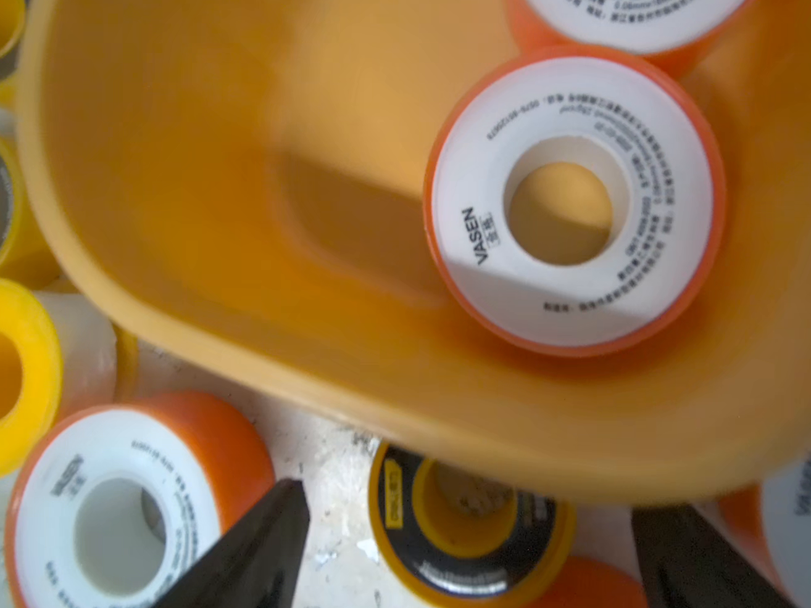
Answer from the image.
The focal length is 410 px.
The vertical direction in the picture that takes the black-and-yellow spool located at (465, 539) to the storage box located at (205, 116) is up.
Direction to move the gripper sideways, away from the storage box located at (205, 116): right.
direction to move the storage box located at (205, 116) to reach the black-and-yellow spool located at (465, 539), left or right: right
